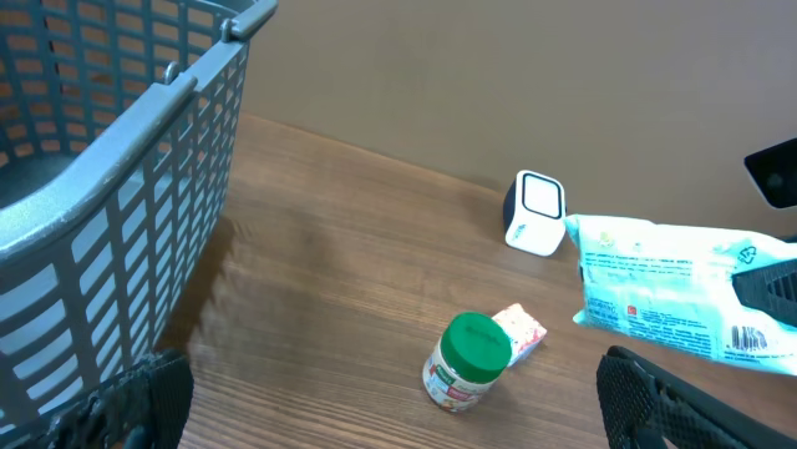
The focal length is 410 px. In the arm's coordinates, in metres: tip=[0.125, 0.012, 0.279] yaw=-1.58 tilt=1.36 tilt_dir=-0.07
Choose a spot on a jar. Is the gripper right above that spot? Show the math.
Jar: pixel (468, 361)
Going straight down, the gripper lands: below the image
Error right in the image ≈ 0.129 m
Error up in the image ≈ 0.157 m
Image right, in the arm's axes = (cos(yaw), sin(yaw)) = (cos(-1.58), sin(-1.58)) = (-0.009, -1.000)
Image up, in the arm's axes = (-sin(yaw), cos(yaw)) = (1.000, -0.009)
Move = error right × image right + error up × image up = 0.129 × (-0.009, -1.000) + 0.157 × (1.000, -0.009) = (0.156, -0.130) m
Goal = tip + move = (0.125, 0.012) + (0.156, -0.130) = (0.281, -0.118) m
Distance to move = √(0.156² + (-0.130)²) = 0.203 m
Lined up (within 0.02 m)? 0.203 ≥ 0.02, so no
